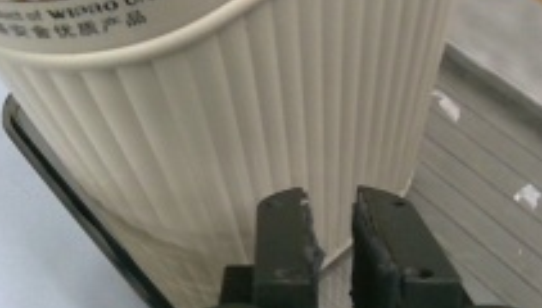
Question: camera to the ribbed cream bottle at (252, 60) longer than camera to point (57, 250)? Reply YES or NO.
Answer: NO.

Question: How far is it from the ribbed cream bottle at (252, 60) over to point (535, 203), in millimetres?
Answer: 136 mm.

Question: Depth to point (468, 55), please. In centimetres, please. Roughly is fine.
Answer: 22 cm.

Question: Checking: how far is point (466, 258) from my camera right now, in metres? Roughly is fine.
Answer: 0.18 m.

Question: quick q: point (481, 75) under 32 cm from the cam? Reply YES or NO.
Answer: YES.

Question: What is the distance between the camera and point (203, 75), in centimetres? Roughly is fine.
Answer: 8 cm.

